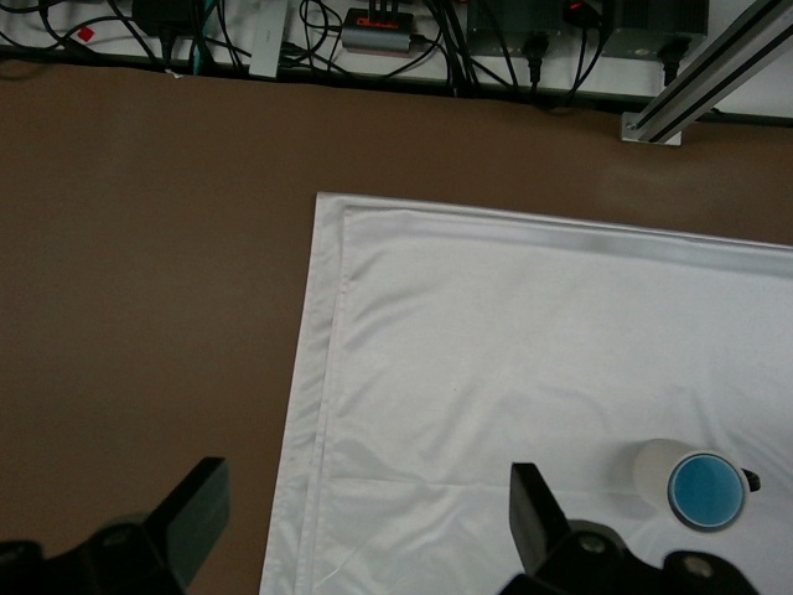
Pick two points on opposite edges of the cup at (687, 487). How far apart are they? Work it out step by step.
Real size: about 8.5 cm
Edges: (671, 514), (710, 450)
Size in pixels = sqrt((710 - 671)^2 + (514 - 450)^2) = 75 px
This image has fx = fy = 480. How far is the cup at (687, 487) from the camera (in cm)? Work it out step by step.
Depth = focal length * real size / size in pixels = 480 * 8.5 / 75 = 54.4 cm
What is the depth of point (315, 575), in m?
0.604
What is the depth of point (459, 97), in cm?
68.1
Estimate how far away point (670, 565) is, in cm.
9.6
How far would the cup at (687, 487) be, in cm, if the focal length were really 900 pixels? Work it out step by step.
Depth = focal length * real size / size in pixels = 900 * 8.5 / 75 = 102.0 cm
